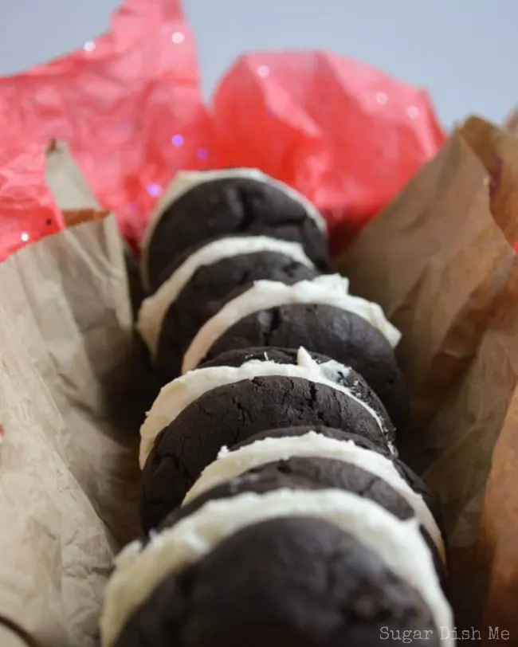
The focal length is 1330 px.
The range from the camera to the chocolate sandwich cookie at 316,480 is 24.7 cm.
